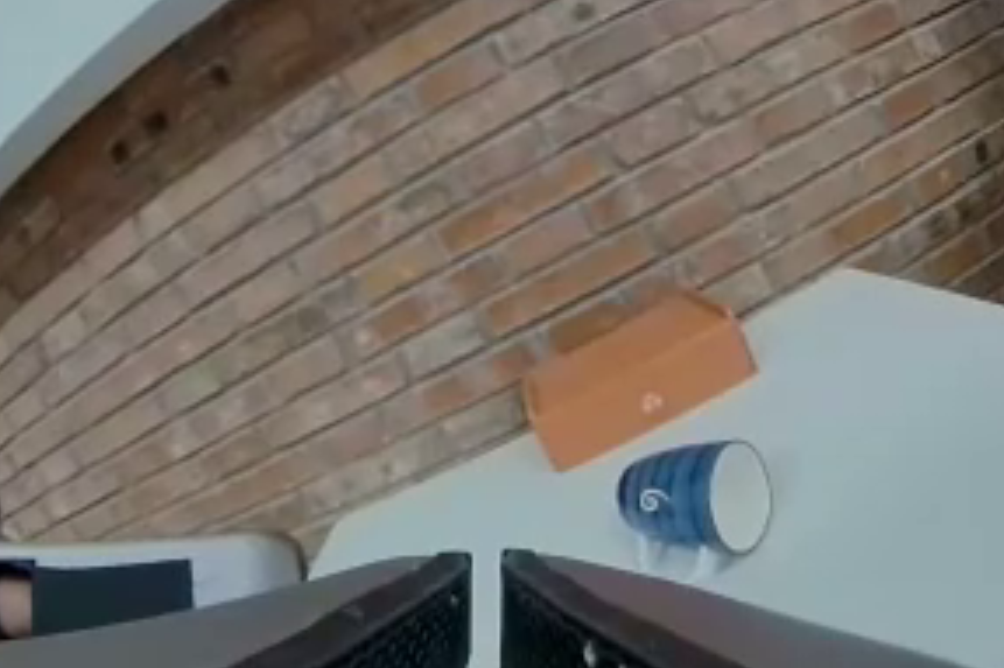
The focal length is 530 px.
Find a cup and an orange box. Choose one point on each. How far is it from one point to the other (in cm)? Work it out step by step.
Cup: pixel (704, 501), depth ~ 30.4 cm
Orange box: pixel (680, 351), depth ~ 51.8 cm
Difference in the image plane ~ 10.0 cm
Depth difference = 51.8 - 30.4 = 21.4 cm
Straight-line distance = sqrt(difference in the image plane**2 + depth difference**2) = sqrt(10.0**2 + 21.4**2) = 23.6 cm
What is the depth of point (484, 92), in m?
0.624
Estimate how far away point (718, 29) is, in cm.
58.8
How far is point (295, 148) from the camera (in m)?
0.652
